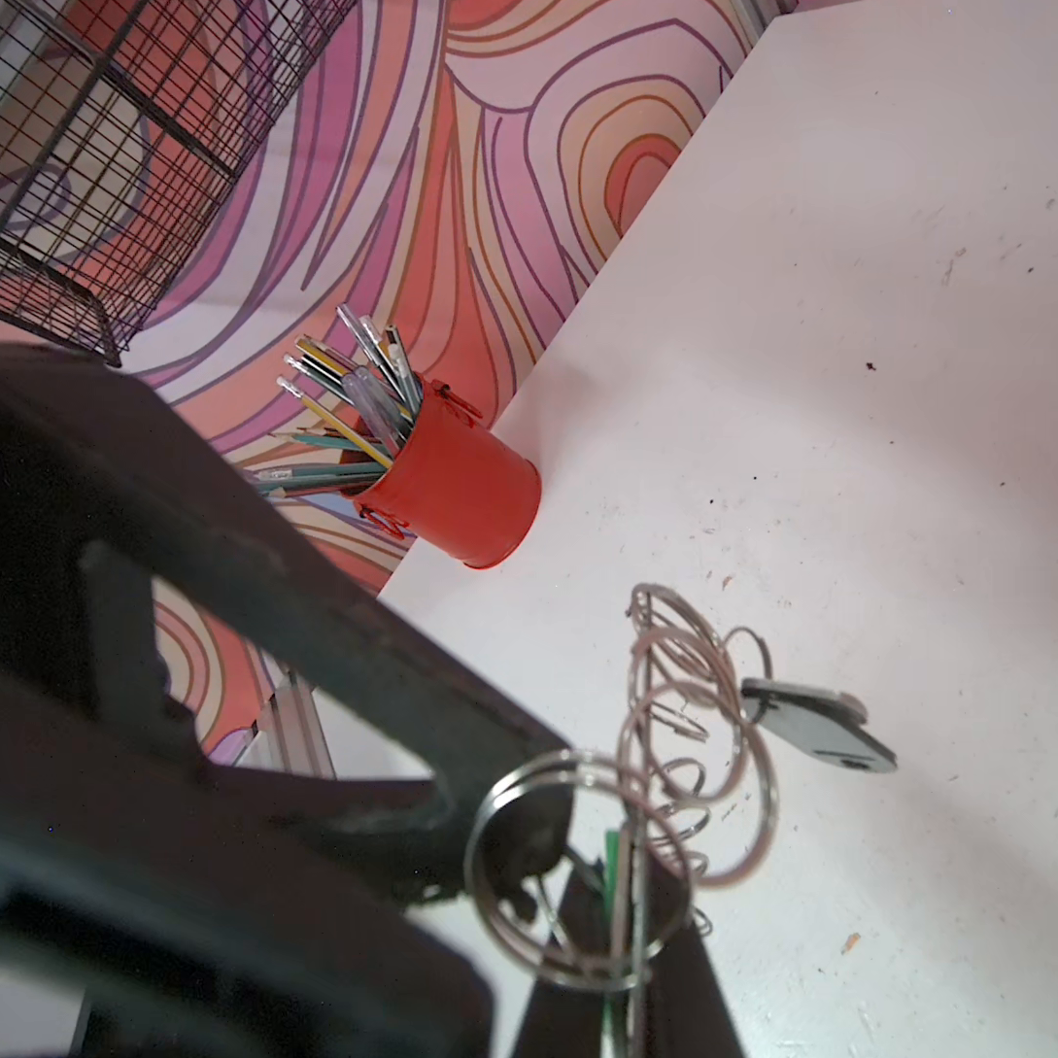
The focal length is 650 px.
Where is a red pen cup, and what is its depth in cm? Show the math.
Pixel: (456, 493)
Endpoints: (427, 539), (486, 428)
Apparent size = sqrt((486 - 427)^2 + (539 - 428)^2) = 126 px
True size: about 8.4 cm
Depth = focal length * true size / apparent size = 650 * 8.4 / 126 = 43.3 cm
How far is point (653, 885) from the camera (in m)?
0.09
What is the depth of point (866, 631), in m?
0.30
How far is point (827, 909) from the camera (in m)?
0.27
